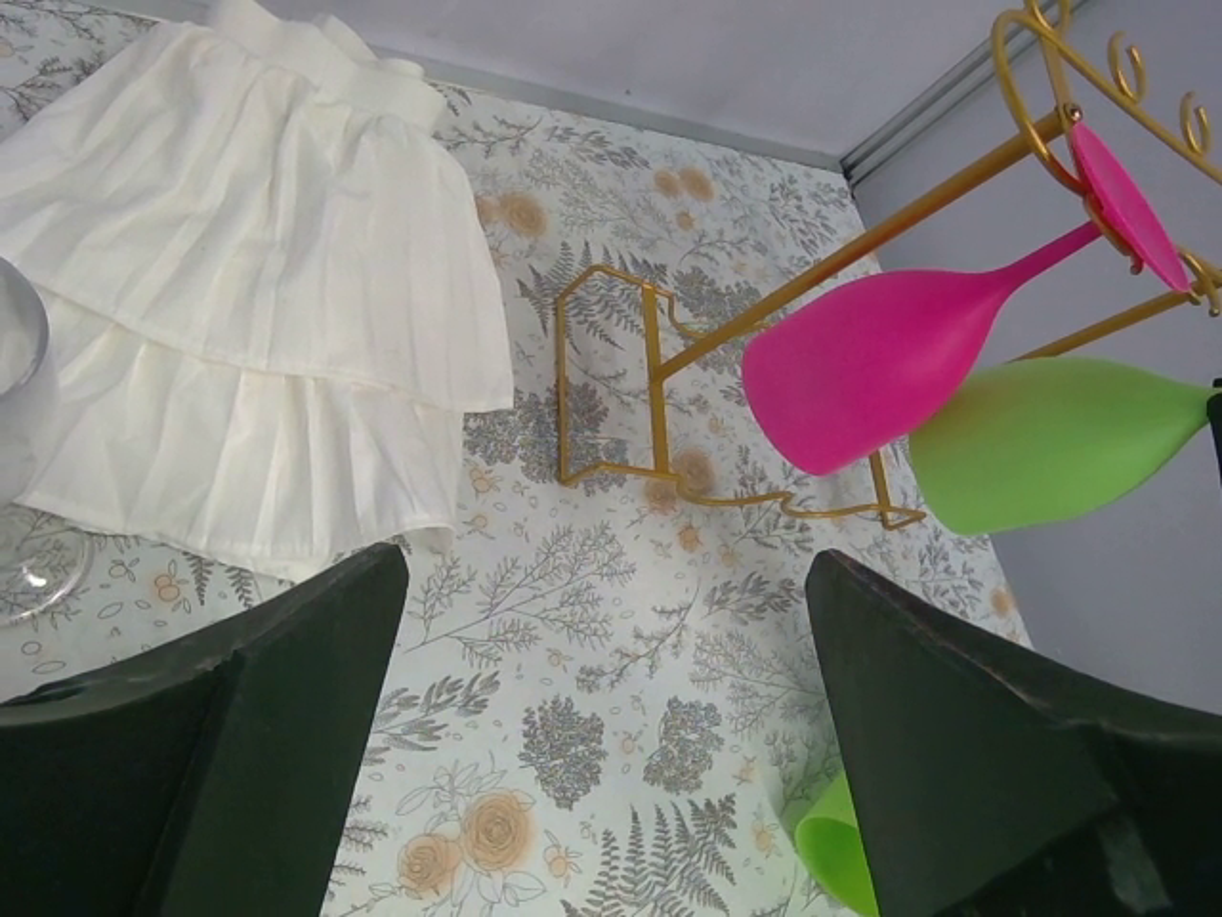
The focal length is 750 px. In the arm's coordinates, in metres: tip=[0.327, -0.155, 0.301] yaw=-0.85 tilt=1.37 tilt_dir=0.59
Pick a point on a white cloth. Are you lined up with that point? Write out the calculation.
White cloth: pixel (239, 220)
Where the gripper would land, going straight down: (287, 718)
Gap right in the picture ≈ -0.080 m
Gap up in the picture ≈ 0.244 m
Picture right, in the arm's axes = (cos(yaw), sin(yaw)) = (cos(-0.85), sin(-0.85)) = (0.660, -0.751)
Picture up, in the arm's axes = (-sin(yaw), cos(yaw)) = (0.751, 0.660)
Move = gap right * picture right + gap up * picture up = -0.080 * (0.660, -0.751) + 0.244 * (0.751, 0.660) = (0.130, 0.221) m
Target = tip + move = (0.327, -0.155) + (0.130, 0.221) = (0.457, 0.066) m
Distance to move = sqrt(0.130^2 + 0.221^2) = 0.256 m
Lined up (within 0.02 m)? 0.256 >= 0.02, so no
